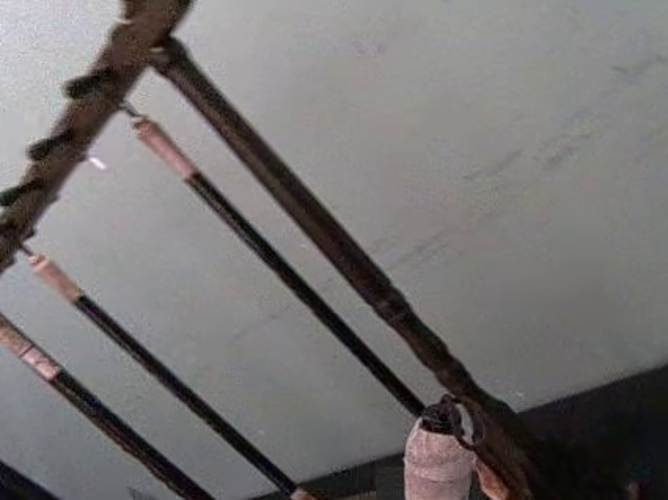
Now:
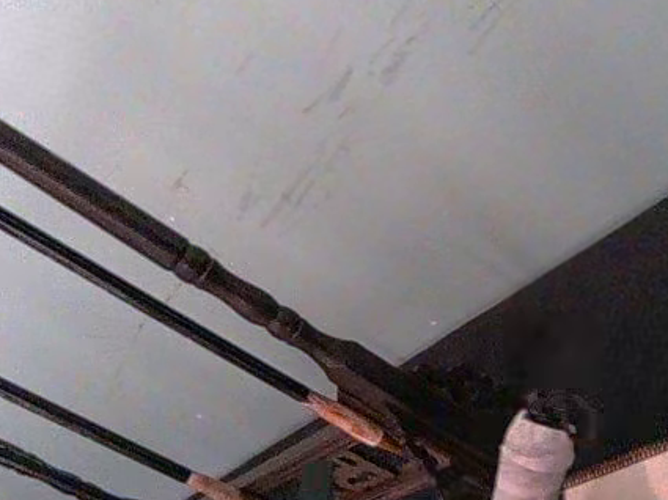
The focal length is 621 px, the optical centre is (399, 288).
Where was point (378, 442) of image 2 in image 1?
[502, 499]
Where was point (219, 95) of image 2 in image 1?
[389, 148]
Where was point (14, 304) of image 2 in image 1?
[128, 290]
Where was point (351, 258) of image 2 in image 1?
[461, 317]
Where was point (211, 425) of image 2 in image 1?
[270, 442]
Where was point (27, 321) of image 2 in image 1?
[133, 308]
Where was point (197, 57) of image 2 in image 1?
[380, 112]
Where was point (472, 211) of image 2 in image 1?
[591, 298]
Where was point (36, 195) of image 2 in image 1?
[188, 199]
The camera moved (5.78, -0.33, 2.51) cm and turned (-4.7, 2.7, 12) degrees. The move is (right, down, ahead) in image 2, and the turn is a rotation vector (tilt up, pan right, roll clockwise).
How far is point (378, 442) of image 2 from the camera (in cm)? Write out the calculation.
Same point in image 1: (502, 499)
Lens distortion: small
With the camera's turn undone = (502, 499) rotated by (4.7, -2.7, -12) degrees = (505, 421)
Shift in x = 505 − 378 = 127 px
Pixels from centre = 505 − 399 = 106 px
Depth = (focal length × move right − pixels from centre × move ahead) / shift = (621 × 5.78 − 106 × 2.51) / 127 = (3589.38 − 266.06) / 127 = 3323.32 / 127 = 26.2 cm
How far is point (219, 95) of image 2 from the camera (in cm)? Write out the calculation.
Same point in image 1: (389, 148)
Lens distortion: small
With the camera's turn undone = (389, 148) rotated by (4.7, -2.7, -12) degrees = (324, 102)
Shift in x = 324 − 219 = 105 px
Pixels from centre = 324 − 399 = -75 px
Depth = (focal length × move right − pixels from centre × move ahead) / shift = (621 × 5.78 − (-75) × 2.51) / 105 = (3589.38 − (-188.25)) / 105 = 3777.63 / 105 = 36.0 cm
